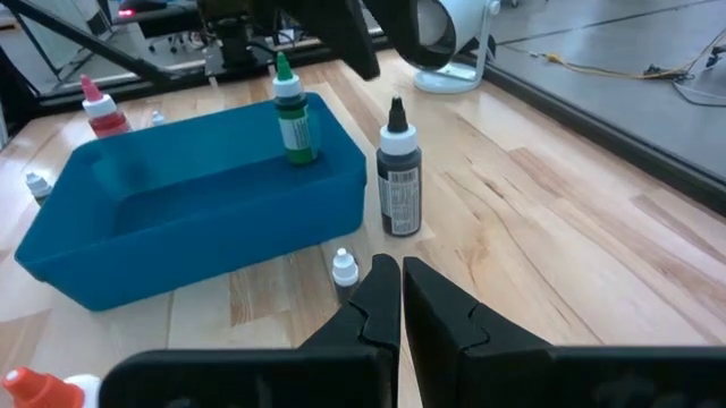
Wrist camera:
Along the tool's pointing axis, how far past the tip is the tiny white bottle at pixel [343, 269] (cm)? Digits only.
12.2
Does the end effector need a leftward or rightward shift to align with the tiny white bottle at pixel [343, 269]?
left
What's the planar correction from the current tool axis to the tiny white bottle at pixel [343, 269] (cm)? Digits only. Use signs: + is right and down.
-2.5, 7.2
